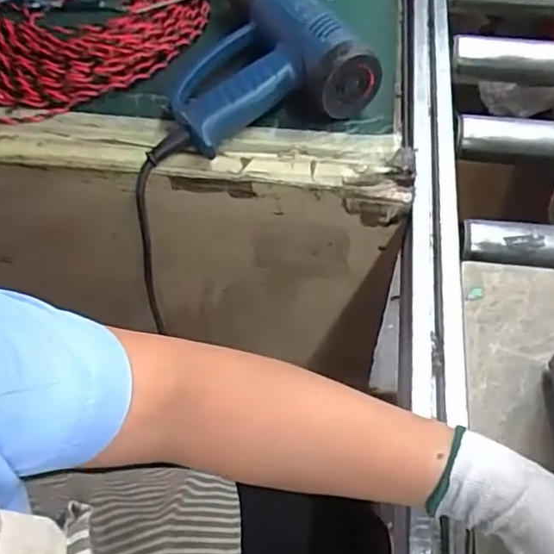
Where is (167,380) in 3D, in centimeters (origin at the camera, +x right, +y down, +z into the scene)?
(-6.1, 5.8, 35.3)

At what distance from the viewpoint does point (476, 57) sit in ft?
2.418

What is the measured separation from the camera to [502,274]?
0.498 metres

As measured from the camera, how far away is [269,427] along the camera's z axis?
0.347m

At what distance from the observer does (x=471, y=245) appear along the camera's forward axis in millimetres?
552

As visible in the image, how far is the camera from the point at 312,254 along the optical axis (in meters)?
0.625

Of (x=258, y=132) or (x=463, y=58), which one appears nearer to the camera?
(x=258, y=132)

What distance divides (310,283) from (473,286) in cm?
20.6

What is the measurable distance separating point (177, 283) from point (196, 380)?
339 mm

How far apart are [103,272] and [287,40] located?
30.2 centimetres

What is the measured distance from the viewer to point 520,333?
0.465m

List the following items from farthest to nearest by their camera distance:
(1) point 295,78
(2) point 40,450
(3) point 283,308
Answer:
(3) point 283,308 → (1) point 295,78 → (2) point 40,450

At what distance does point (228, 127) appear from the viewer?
22.64 inches

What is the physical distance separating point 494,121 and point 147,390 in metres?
0.470

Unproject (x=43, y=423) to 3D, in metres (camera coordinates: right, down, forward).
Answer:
(-0.115, 0.072, 0.313)

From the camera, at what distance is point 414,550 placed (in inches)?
14.74

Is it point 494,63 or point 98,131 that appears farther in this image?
point 494,63

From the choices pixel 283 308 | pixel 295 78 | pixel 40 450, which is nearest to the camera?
pixel 40 450

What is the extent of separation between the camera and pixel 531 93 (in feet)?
3.596

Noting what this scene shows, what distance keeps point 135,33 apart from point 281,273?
297mm

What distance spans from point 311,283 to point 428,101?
226 mm

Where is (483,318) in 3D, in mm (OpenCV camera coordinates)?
(160, 32, 473)
